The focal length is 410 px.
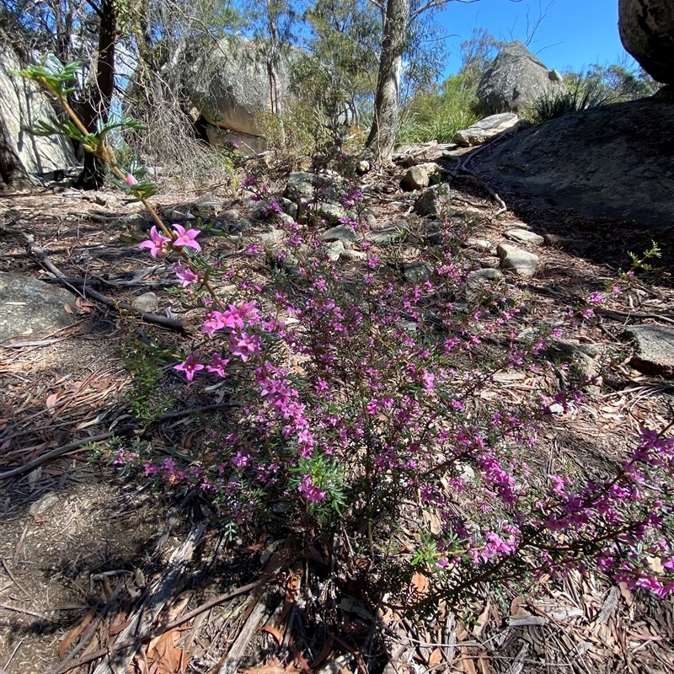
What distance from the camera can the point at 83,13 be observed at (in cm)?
534

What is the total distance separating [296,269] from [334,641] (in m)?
1.74

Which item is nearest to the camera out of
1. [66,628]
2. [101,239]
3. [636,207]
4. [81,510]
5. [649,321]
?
[66,628]

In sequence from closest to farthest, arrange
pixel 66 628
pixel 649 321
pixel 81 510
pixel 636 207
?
pixel 66 628 → pixel 81 510 → pixel 649 321 → pixel 636 207

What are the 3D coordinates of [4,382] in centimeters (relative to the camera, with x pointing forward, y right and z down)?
(254, -206, 28)

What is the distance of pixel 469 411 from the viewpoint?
2215 mm

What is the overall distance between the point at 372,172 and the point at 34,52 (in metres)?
5.16

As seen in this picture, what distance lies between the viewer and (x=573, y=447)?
2318 mm

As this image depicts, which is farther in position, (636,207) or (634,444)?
(636,207)

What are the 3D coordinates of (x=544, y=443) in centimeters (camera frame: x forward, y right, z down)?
(232, 118, 61)

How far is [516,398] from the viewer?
264cm

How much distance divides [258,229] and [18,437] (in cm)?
314

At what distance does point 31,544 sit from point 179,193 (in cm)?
590

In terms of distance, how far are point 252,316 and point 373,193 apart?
17.7 feet

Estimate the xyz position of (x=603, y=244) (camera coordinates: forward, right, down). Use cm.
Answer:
(479, 312, -108)

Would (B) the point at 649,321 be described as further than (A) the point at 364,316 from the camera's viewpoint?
Yes

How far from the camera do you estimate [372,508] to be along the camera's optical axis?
65.4 inches

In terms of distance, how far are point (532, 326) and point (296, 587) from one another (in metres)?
2.54

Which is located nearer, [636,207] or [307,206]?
[307,206]

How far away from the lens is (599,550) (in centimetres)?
117

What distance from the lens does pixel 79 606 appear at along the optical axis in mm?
1632

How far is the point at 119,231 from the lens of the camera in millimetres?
4730

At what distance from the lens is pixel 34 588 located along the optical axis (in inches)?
65.0
